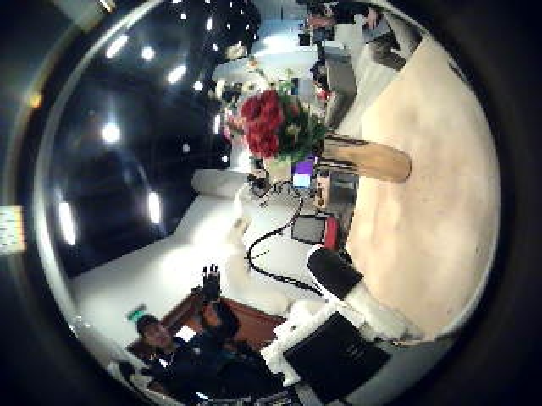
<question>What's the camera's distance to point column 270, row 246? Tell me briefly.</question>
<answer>I'd estimate 2.01m.</answer>
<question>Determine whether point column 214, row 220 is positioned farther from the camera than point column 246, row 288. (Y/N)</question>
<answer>Y</answer>
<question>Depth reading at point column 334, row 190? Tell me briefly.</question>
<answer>2.22m from the camera.</answer>
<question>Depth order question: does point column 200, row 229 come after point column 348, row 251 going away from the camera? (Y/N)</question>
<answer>Y</answer>
